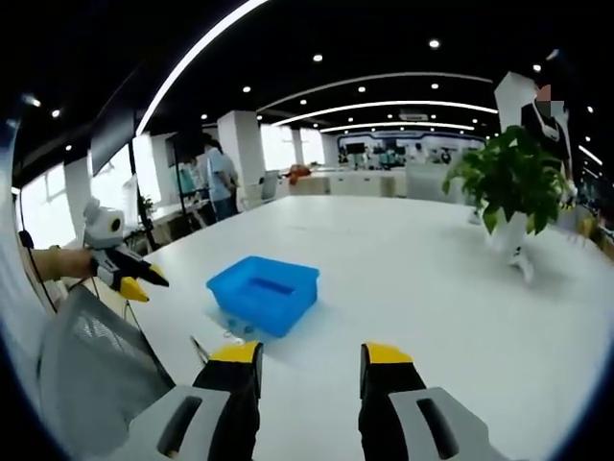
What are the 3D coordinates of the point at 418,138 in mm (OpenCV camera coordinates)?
(2879, -2813, 4263)

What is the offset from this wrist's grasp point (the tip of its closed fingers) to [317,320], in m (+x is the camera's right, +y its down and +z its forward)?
(0.007, 0.052, 0.167)

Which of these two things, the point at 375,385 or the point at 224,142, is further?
the point at 224,142

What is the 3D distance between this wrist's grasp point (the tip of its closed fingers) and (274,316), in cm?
13.1

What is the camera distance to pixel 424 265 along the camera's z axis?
392mm

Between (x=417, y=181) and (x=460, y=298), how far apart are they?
152.9 centimetres

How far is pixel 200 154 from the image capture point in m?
1.562

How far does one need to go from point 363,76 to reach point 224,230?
3844mm

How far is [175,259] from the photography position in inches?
22.23

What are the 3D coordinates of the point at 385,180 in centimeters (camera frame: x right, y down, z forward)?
(111.2, -96.1, 274.5)

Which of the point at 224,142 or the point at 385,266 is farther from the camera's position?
the point at 224,142

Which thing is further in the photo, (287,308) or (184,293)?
(184,293)

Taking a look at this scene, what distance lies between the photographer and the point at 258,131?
3846mm

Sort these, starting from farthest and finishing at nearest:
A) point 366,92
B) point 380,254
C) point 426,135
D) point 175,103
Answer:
point 426,135, point 366,92, point 175,103, point 380,254

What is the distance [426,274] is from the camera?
0.361 m

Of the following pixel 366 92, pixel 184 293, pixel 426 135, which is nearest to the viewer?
pixel 184 293

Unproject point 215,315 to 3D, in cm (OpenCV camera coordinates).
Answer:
(-16.7, 12.4, 31.5)

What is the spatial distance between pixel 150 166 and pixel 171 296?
14.429 feet

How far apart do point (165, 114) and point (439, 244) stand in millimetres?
4563

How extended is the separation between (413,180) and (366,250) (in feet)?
4.548

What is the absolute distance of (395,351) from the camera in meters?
0.086

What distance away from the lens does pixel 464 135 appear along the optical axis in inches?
141.64

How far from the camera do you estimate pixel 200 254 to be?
58.6 cm

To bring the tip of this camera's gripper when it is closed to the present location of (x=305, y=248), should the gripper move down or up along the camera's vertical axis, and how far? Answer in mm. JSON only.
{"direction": "up", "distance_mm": 53}

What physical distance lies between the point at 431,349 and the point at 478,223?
66.0 centimetres

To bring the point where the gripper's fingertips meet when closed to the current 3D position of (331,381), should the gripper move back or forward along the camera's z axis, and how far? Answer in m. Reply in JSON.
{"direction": "forward", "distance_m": 0.067}

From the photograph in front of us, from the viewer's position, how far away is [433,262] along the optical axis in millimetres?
396
